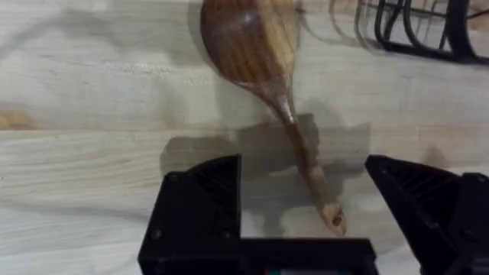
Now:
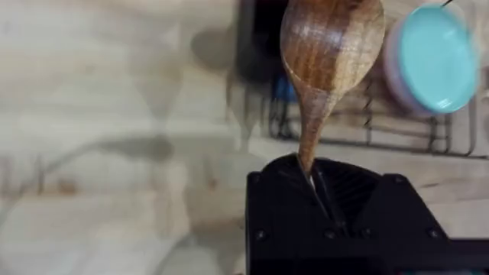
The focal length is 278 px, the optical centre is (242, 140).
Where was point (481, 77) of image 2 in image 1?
out of view
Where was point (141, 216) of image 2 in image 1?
[149, 167]
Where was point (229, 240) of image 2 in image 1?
[281, 202]
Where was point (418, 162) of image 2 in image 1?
out of view
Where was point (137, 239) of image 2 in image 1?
[145, 200]
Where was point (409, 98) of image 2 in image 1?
out of view
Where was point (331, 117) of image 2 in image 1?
[475, 13]
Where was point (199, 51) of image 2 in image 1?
out of view
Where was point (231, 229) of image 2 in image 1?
[285, 188]
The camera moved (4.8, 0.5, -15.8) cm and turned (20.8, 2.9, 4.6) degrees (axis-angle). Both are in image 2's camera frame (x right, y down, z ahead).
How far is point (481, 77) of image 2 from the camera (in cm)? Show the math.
Same point in image 1: out of view, so can't triangulate
Estimated depth: about 58.8 cm
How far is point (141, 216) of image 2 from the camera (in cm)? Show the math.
Same point in image 1: (149, 167)
Lens distortion: small
Corrected for the turn = (149, 167) rotated by (-20.8, -2.9, -4.6) degrees = (128, 289)
Shift in y = 289 - 216 = 73 px
Pixels from centre = 289 - 140 = 149 px
Depth = (focal length * move down - pixels from centre * move ahead) / shift = (278 * 0.5 - 149 * (-15.8)) / 73 = (139 - (-2354.2)) / 73 = 2493.2 / 73 = 34.2 cm
